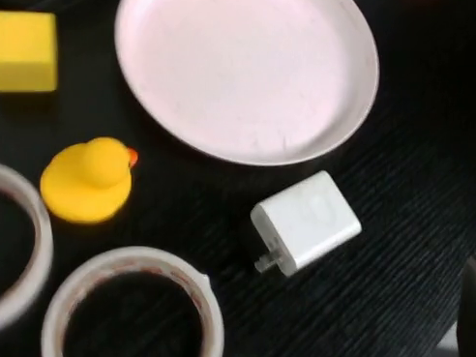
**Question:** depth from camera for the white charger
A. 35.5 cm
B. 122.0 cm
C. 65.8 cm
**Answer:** A

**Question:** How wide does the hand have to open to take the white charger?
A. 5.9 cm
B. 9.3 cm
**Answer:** A

